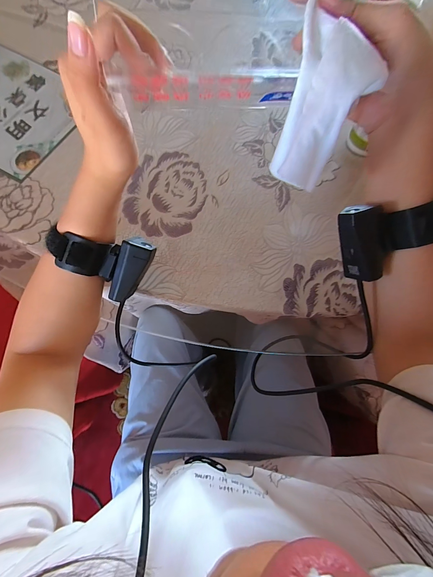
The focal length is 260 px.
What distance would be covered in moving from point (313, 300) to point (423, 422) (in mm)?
165

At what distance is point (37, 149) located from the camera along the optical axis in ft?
1.27

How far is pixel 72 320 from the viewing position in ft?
0.88

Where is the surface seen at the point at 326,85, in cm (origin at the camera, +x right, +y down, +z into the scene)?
(7.2, -13.3, 17.2)

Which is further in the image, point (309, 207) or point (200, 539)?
point (309, 207)

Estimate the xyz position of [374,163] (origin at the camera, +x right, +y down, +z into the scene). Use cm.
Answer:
(14.5, -11.4, 23.9)

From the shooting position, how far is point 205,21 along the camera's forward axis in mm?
496

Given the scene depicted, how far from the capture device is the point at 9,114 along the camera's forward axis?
40.5 centimetres

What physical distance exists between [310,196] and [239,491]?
378 millimetres

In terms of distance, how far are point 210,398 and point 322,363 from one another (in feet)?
1.57

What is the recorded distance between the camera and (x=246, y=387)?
0.60 m

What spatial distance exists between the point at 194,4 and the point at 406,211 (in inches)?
23.14

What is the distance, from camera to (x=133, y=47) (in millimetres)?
178

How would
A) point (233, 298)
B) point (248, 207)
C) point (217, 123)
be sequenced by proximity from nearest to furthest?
point (233, 298) → point (248, 207) → point (217, 123)

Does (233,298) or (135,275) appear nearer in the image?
(135,275)

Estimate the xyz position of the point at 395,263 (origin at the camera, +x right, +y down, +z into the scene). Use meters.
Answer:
(0.171, -0.024, 0.250)

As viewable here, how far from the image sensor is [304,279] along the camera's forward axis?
13.70 inches

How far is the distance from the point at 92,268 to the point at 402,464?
31.6 cm

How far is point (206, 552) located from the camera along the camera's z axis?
0.19 meters

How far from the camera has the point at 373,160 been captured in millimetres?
239

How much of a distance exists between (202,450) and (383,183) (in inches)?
19.03

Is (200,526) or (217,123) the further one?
(217,123)

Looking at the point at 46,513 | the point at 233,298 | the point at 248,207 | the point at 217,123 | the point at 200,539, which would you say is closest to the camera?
the point at 46,513
